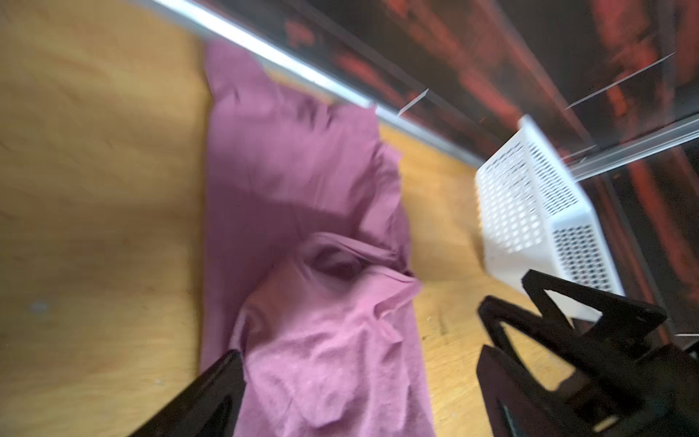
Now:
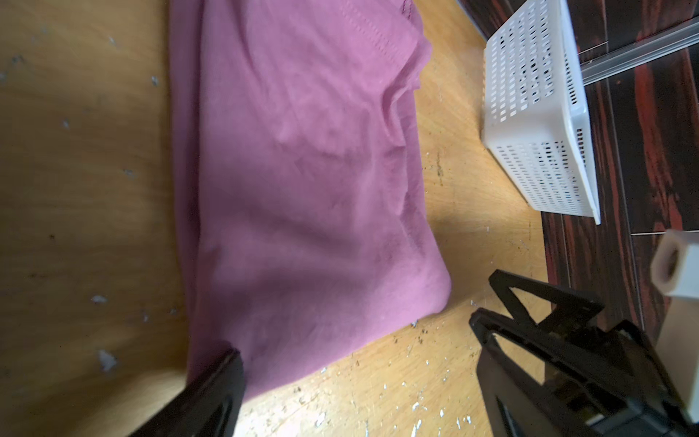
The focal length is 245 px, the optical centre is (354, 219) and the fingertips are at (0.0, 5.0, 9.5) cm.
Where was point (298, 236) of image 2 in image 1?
out of view
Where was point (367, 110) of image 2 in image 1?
[364, 329]
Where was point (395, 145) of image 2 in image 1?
[393, 342]
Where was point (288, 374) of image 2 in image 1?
out of view
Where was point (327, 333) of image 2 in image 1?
out of view
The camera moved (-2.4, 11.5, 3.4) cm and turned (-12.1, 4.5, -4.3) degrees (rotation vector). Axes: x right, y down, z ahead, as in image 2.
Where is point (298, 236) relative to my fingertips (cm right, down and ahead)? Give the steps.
In image 1: out of view, so can't triangulate
Depth: about 12.3 cm
Right of the camera = (x - centre x) * depth / focal length = (298 - 354) * 12.3 / 245 = -2.8 cm
Down from the camera = (y - centre y) * depth / focal length = (236 - 219) * 12.3 / 245 = 0.9 cm
From the fingertips = (right, down, depth) - fingertips = (-2.8, 0.9, 12.3) - (0.0, 5.0, 9.5) = (-2.8, -4.1, 2.8) cm
Between the fingers? no
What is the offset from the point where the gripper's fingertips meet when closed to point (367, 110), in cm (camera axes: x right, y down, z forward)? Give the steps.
In image 1: (364, 329)
Lens distortion: small, but non-square pixels can throw off triangulation
Depth: about 16.9 cm
Right of the camera: about 0.9 cm
Down from the camera: about -7.1 cm
From the fingertips = (right, down, depth) - fingertips = (0.9, -7.1, 16.9) - (0.0, 5.0, 9.5) = (0.9, -12.1, 7.4) cm
Between the fingers? no
